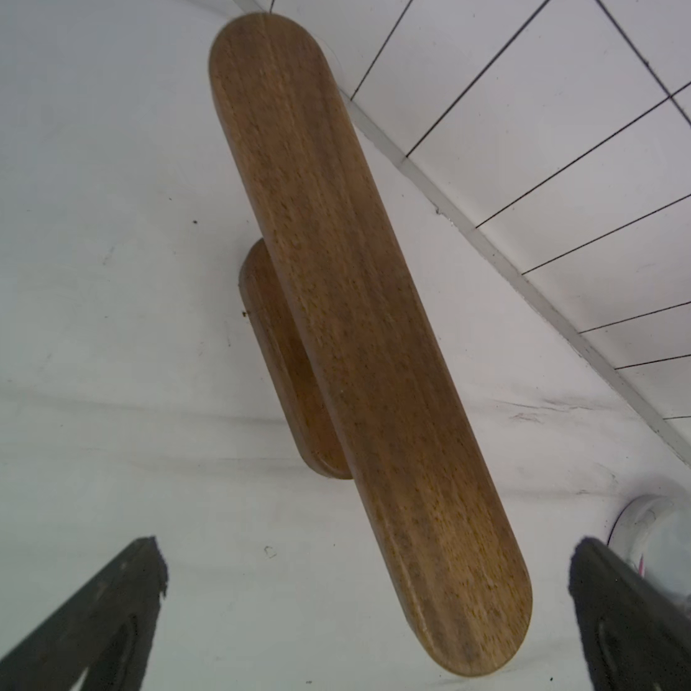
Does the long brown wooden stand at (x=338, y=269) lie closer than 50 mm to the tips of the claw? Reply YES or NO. NO
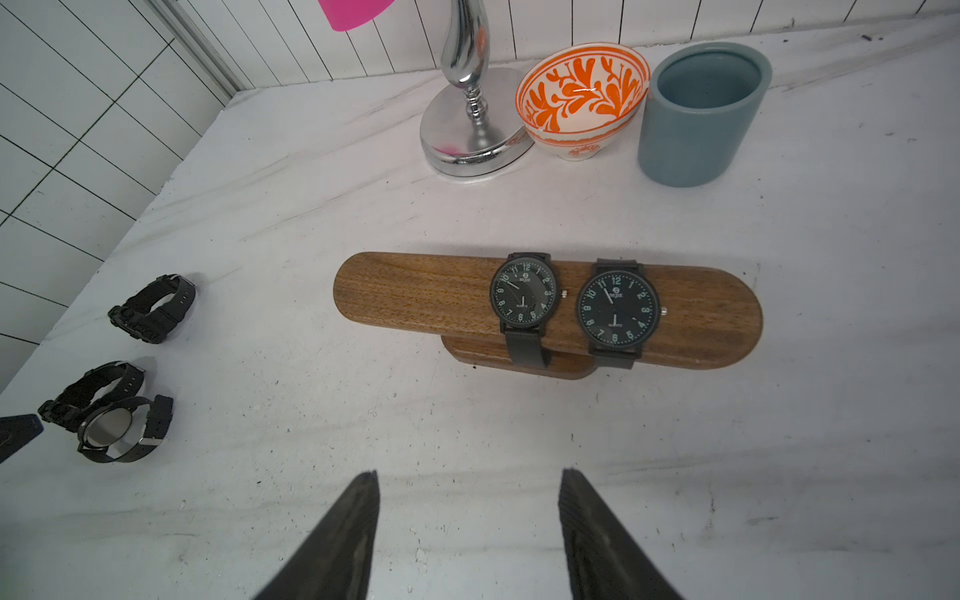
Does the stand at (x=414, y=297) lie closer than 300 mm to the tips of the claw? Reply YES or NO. YES
